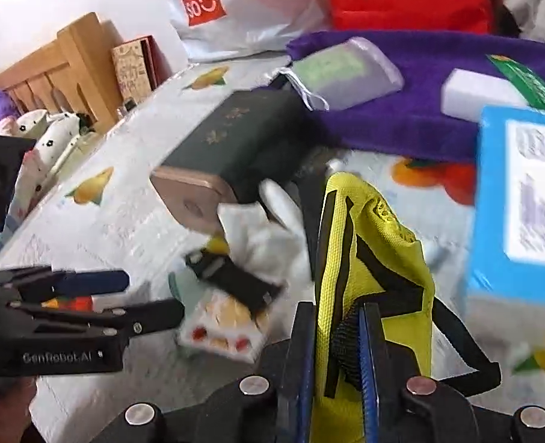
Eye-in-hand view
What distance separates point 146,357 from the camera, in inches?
9.4

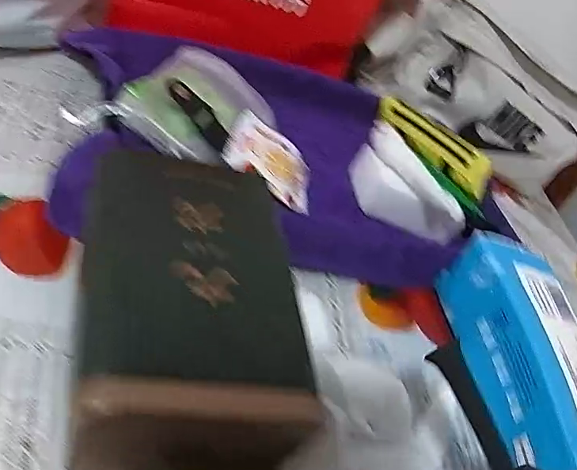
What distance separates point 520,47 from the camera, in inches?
18.7

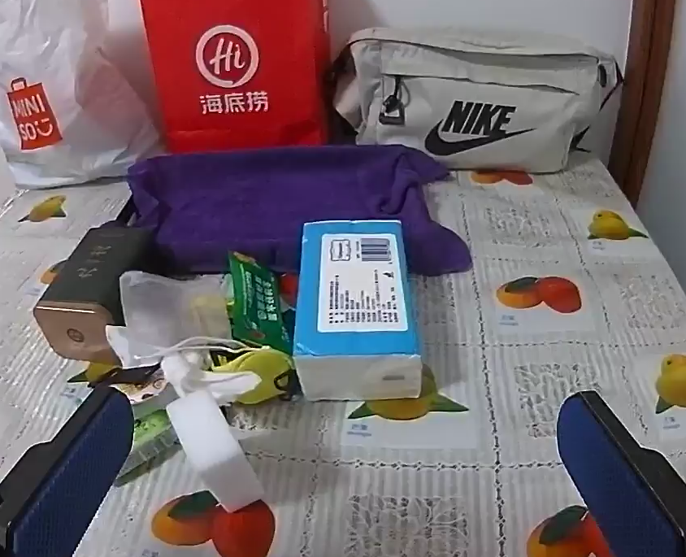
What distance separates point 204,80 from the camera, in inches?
23.9

